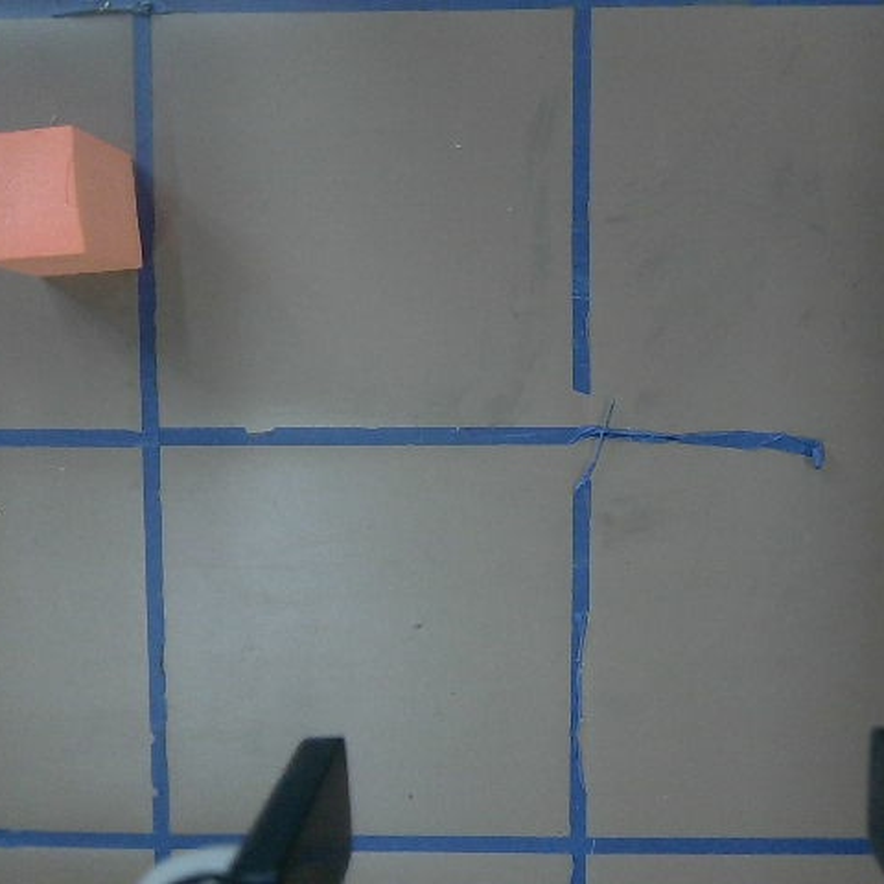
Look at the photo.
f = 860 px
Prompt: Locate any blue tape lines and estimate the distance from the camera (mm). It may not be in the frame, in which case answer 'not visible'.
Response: (582, 221), 473 mm

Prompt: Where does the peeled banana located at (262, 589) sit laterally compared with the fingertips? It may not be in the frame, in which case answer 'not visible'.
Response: not visible

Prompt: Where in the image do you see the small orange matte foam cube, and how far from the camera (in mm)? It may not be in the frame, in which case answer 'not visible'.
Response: (48, 201), 419 mm

